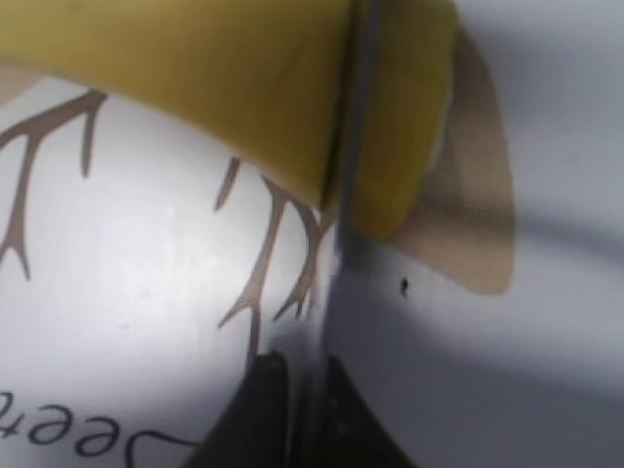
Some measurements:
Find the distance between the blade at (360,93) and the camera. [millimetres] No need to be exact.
113
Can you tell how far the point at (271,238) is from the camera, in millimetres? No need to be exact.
128
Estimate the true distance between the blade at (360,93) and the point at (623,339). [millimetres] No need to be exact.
69
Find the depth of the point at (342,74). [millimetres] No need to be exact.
115
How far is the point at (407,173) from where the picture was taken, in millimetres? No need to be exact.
113
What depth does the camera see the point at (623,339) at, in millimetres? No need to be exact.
129
